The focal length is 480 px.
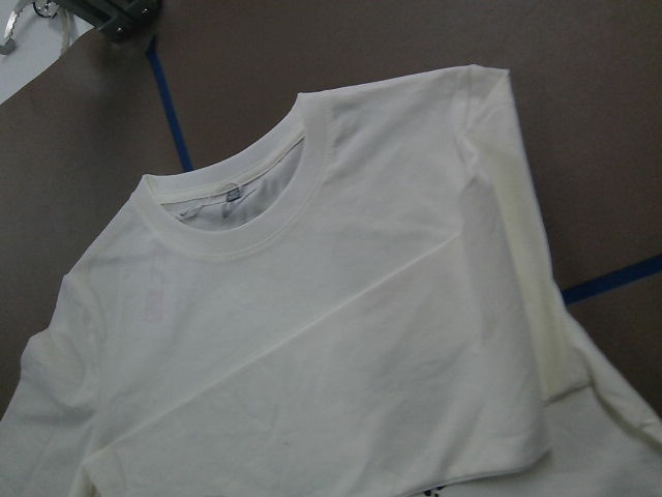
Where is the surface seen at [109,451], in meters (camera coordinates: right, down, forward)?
(-0.203, 0.187, 0.435)

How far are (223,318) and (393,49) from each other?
25.5 cm

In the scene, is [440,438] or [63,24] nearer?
[440,438]

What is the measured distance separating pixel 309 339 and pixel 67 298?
264 mm

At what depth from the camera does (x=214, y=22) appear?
43.1 centimetres

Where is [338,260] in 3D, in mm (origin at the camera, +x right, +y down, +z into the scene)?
(5, 10, 369)

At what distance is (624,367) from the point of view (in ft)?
0.97

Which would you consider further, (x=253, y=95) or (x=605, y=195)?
(x=253, y=95)

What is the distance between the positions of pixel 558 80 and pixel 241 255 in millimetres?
270

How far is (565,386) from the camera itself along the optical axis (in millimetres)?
305

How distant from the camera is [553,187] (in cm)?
31.8

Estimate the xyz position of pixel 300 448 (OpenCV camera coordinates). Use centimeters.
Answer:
(-2.4, 15.5, 36.7)

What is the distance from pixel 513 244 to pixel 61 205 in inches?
16.96

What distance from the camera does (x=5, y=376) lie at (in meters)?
0.50

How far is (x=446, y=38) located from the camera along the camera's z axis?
35.2 centimetres

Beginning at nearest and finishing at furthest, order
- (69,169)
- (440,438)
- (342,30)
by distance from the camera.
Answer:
(440,438)
(342,30)
(69,169)

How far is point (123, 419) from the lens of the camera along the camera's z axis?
0.43 metres

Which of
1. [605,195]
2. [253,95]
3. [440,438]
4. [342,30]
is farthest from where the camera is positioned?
[253,95]

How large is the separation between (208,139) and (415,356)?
25.7cm

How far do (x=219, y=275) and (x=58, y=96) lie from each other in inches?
10.88

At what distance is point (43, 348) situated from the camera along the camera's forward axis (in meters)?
0.48

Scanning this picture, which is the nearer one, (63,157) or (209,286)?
(209,286)

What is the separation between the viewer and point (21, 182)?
510mm
